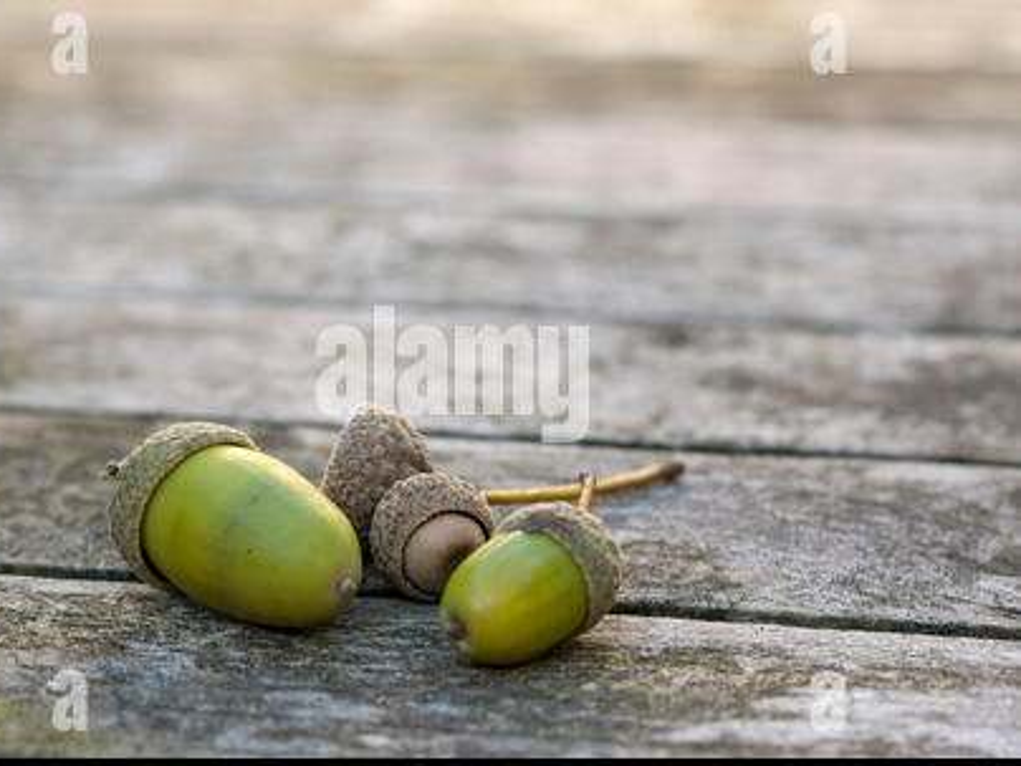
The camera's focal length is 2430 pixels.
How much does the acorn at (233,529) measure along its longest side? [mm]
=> about 29 mm
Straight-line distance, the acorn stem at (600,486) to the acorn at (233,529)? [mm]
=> about 58 mm
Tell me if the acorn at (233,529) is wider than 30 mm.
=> no
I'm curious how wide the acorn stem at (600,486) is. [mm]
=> about 2 mm
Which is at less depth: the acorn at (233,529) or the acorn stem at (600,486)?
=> the acorn
